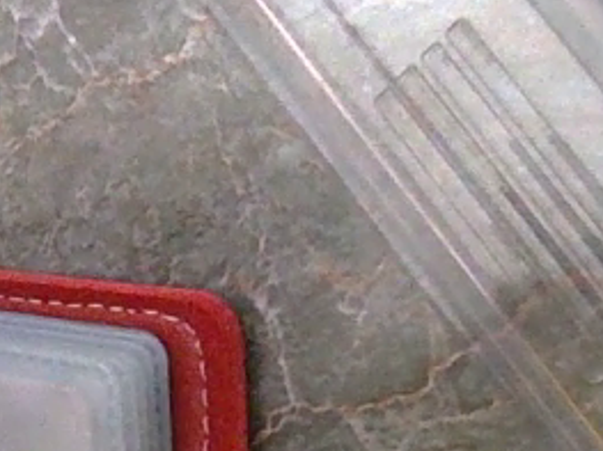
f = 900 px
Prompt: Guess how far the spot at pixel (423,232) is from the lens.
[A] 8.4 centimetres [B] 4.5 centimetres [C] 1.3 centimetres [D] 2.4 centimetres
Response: [A]

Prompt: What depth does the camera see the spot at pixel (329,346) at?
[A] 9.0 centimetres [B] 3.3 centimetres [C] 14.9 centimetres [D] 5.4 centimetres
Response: [A]

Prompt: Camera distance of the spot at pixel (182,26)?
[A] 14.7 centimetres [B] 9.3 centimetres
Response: [B]

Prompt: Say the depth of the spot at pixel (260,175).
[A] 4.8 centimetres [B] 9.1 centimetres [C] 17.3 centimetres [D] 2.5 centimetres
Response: [B]

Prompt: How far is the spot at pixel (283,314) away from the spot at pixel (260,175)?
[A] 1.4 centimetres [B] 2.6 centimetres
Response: [A]

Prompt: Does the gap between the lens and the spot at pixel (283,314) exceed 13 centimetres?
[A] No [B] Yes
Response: [A]

